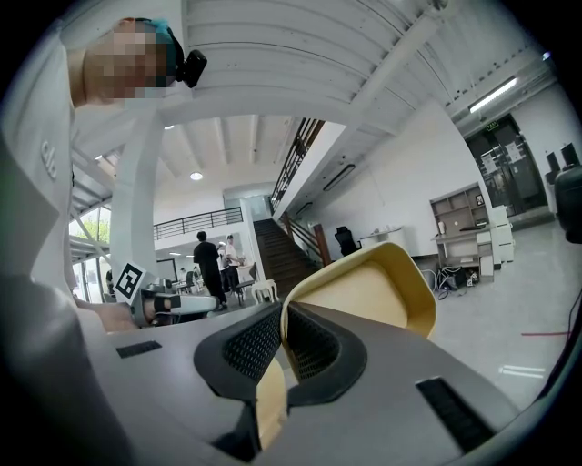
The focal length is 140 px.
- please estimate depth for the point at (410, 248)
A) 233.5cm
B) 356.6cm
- A
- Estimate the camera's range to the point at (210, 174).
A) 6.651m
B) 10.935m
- A
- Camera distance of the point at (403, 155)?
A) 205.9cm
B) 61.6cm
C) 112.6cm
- A
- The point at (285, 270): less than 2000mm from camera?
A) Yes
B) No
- B
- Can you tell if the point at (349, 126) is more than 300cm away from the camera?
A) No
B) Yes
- A
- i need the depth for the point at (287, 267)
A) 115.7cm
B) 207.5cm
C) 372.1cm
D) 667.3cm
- C
